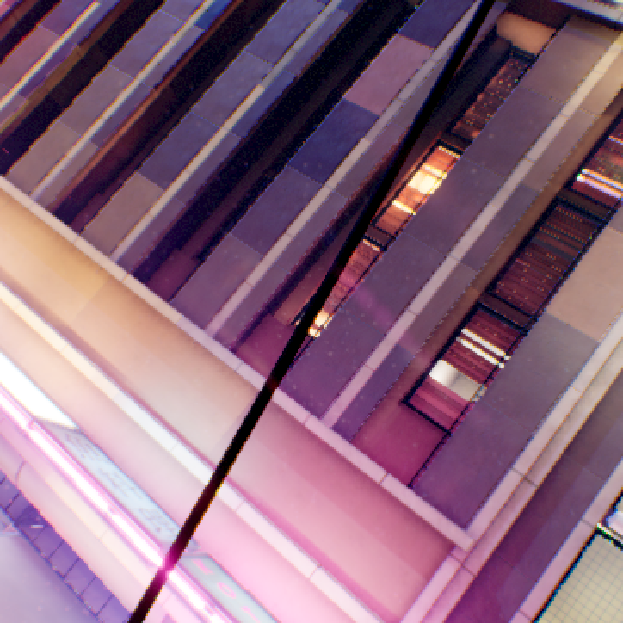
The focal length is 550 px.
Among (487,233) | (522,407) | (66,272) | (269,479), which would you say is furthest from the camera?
(66,272)

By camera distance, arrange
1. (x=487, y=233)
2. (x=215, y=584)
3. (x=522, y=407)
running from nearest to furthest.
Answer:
(x=215, y=584) < (x=522, y=407) < (x=487, y=233)

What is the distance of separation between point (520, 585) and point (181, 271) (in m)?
9.98

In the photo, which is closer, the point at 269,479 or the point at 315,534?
the point at 315,534

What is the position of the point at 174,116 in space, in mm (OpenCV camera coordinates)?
(-3720, -5261, 15858)

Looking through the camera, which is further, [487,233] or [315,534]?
[487,233]

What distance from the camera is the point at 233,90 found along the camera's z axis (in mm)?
13769

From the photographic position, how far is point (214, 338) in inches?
442

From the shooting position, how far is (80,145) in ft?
47.0

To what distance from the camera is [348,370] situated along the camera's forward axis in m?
10.2

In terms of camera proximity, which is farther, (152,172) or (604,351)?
(152,172)

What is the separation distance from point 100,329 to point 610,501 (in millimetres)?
10457

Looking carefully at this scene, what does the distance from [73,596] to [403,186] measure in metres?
15.3

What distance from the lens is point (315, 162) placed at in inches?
485

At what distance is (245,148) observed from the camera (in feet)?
46.3

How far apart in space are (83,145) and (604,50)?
1199 centimetres

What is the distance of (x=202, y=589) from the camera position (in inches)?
308

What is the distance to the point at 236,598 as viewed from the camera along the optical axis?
8300mm

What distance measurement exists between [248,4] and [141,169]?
6129mm

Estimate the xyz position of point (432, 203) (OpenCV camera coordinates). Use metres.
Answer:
(2.45, -2.10, 11.22)

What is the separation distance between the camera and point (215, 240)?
14063 mm

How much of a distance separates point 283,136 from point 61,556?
11444mm

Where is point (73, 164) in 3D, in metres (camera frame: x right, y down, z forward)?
(-5.81, -3.52, 14.12)
